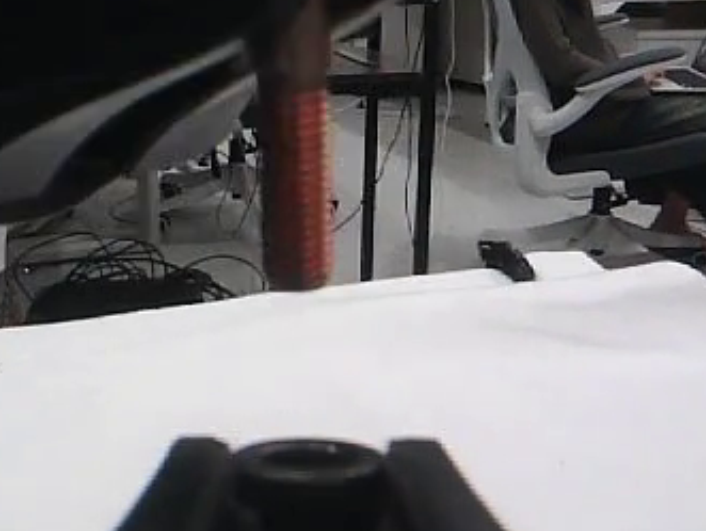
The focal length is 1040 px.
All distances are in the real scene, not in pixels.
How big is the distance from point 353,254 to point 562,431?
7.626 feet

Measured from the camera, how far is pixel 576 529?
503 mm

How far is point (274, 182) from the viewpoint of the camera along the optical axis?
0.130m

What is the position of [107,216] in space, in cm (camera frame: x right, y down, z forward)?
(-75.3, -15.1, 316.7)

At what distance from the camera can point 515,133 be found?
9.031 ft

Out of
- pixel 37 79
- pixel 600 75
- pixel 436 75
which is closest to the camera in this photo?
pixel 37 79

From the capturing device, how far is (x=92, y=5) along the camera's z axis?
0.132m

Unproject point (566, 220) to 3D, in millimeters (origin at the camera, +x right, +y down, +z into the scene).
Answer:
(658, -140, 3251)

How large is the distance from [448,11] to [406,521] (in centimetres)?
215.3

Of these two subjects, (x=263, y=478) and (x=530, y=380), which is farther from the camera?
(x=530, y=380)

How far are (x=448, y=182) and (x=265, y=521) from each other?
148.03 inches

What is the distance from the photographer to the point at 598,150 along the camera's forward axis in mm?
2679

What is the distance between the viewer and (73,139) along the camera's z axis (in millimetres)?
150

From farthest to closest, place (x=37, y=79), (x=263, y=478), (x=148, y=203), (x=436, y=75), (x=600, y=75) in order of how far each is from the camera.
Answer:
(x=148, y=203) > (x=600, y=75) > (x=436, y=75) > (x=37, y=79) > (x=263, y=478)

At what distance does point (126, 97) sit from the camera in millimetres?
136

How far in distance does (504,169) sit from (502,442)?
348.2 centimetres

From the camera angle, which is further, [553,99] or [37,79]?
[553,99]

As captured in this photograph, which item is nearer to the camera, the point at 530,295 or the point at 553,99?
the point at 530,295

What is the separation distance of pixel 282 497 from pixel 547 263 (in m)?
0.753

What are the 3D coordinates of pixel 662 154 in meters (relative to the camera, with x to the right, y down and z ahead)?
(0.776, -0.280, 2.654)

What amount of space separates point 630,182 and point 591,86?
0.412m

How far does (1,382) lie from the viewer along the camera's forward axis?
0.623 metres

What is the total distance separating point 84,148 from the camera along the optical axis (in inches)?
6.72
